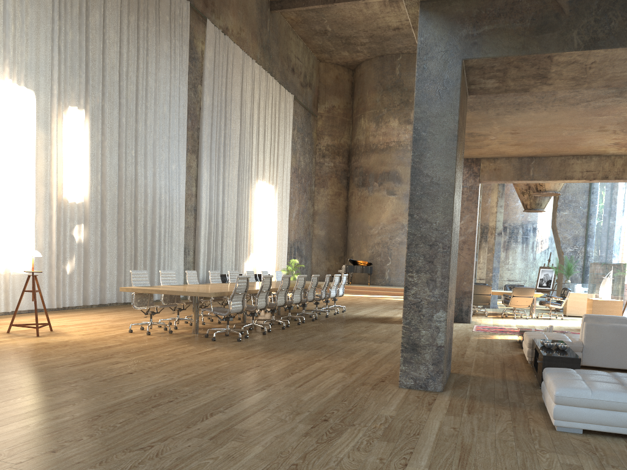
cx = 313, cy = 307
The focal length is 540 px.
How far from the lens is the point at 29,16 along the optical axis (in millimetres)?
10440

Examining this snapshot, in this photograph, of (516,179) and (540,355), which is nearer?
(540,355)

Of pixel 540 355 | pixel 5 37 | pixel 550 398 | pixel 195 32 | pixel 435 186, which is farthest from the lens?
pixel 195 32

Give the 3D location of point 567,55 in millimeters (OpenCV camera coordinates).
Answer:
(2350, -2338, 4982)

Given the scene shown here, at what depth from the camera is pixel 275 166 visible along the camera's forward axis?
73.7 feet

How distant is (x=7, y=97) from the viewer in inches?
396

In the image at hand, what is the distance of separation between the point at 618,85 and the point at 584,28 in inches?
47.3

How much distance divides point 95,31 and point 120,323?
7.00 m

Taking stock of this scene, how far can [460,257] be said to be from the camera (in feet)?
41.7

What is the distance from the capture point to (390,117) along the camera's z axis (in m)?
26.2

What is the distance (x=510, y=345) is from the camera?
9177 millimetres

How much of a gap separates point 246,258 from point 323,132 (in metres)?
10.8

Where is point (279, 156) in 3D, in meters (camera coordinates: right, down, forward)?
(-1.44, -6.39, 22.80)

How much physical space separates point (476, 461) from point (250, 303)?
13181 millimetres

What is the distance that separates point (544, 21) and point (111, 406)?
5143 mm

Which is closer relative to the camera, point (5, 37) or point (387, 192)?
point (5, 37)

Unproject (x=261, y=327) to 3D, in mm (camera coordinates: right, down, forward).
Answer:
(-893, 335, 9287)

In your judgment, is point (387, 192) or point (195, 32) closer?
point (195, 32)

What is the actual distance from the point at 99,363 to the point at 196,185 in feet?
38.6

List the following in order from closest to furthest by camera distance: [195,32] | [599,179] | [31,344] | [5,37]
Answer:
[31,344], [5,37], [599,179], [195,32]

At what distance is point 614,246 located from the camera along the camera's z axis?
2528 centimetres

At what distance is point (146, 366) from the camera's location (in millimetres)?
6104

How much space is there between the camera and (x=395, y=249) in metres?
26.6
